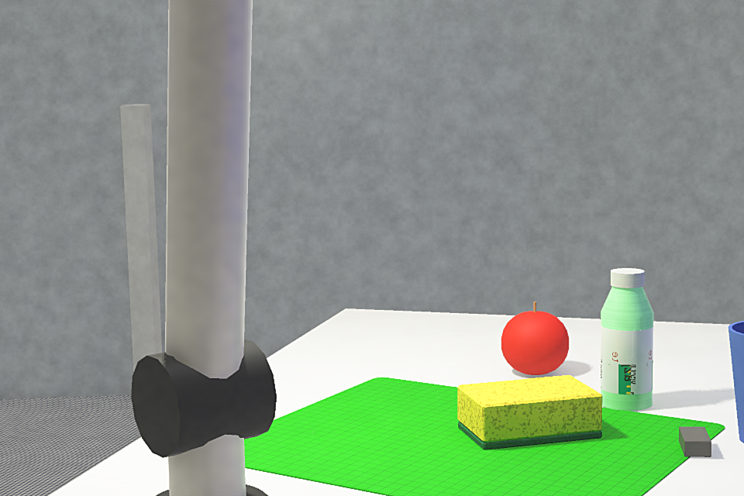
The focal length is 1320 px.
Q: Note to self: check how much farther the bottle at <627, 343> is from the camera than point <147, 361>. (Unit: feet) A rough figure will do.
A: The bottle at <627, 343> is farther by 1 foot.
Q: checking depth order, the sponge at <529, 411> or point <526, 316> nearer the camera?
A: Going with the sponge at <529, 411>.
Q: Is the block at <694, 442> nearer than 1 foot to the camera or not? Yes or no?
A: No.
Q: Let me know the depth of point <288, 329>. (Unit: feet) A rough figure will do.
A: The depth is 15 feet.
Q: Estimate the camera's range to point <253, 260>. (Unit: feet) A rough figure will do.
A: Roughly 15 feet from the viewpoint.
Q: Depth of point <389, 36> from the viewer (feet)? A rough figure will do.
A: Depth: 15 feet.
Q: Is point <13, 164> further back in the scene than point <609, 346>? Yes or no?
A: Yes.
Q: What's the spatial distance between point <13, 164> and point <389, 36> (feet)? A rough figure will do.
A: About 4 feet apart.
